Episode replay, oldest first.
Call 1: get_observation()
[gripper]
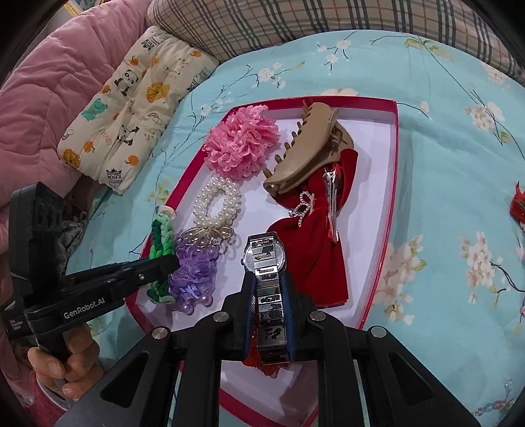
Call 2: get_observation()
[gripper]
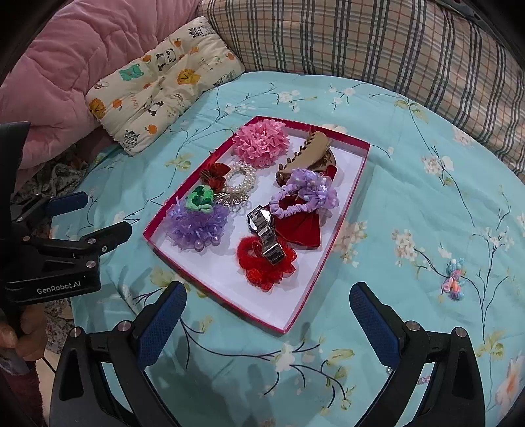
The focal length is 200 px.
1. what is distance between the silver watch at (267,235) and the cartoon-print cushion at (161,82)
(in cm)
Approx. 53.1 centimetres
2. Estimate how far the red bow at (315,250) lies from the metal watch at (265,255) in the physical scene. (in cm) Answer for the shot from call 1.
Approx. 3.3 centimetres
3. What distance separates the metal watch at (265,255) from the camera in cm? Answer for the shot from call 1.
Approx. 13.1 centimetres
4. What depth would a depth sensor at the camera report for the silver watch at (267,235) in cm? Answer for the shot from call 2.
Approx. 20.8 centimetres
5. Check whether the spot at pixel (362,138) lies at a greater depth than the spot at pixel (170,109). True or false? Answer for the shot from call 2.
False
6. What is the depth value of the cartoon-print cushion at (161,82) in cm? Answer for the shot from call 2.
Approx. 39.7 centimetres
